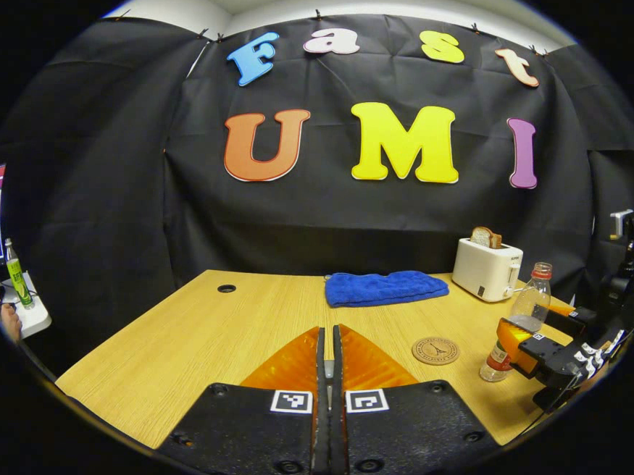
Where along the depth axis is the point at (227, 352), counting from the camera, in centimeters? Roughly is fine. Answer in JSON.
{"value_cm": 34}
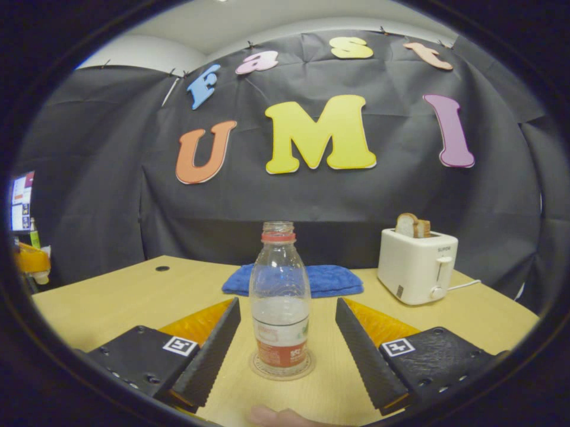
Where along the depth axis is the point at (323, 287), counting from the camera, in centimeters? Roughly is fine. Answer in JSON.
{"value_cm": 41}
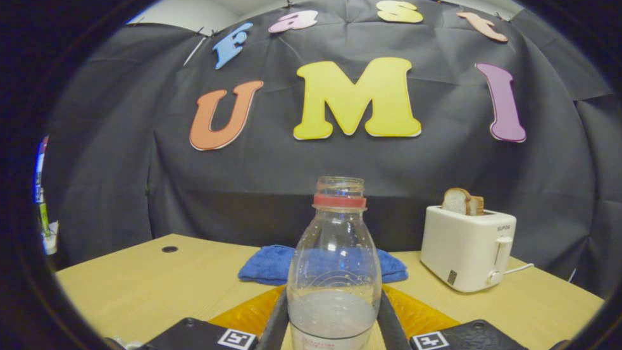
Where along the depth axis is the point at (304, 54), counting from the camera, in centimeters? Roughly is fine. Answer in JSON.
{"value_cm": 64}
